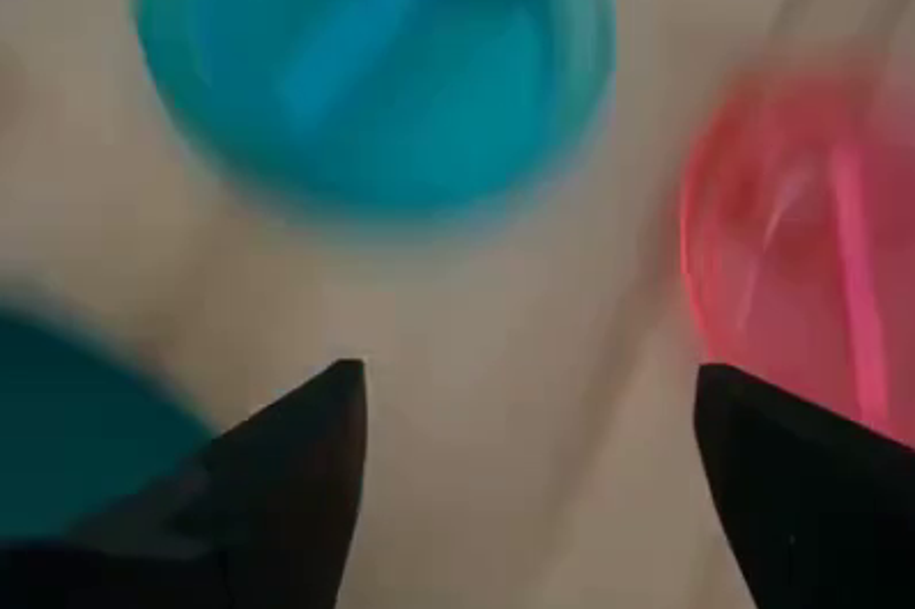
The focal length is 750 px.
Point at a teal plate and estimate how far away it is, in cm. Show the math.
Pixel: (378, 21)
Endpoints: (139, 39), (614, 39)
Size in the image = 614 - 139 = 475 px
True size ≈ 16.0 cm
Depth = focal length · true size / size in the image = 750 · 16.0 / 475 = 25.3 cm
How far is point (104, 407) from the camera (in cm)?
20.2
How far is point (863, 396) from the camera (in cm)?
26.5
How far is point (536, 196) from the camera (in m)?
0.249
